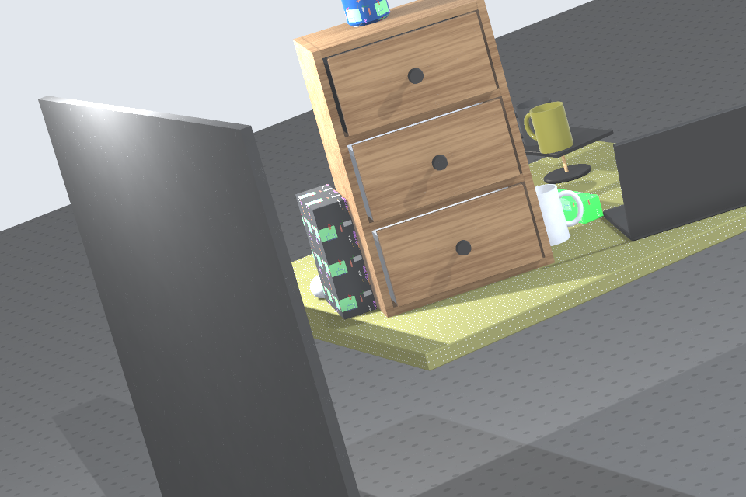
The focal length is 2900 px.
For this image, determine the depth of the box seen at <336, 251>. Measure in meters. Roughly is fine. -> around 5.1 m
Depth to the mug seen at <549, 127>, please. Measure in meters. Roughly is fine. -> around 5.5 m
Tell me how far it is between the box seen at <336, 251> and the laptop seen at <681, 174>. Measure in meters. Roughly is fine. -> around 0.6 m
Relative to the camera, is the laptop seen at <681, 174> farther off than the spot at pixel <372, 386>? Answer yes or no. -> no
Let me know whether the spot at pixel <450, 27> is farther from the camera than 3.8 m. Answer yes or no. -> yes
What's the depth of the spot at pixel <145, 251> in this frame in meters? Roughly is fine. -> around 5.1 m
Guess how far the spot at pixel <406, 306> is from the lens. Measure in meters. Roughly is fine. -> around 5.1 m
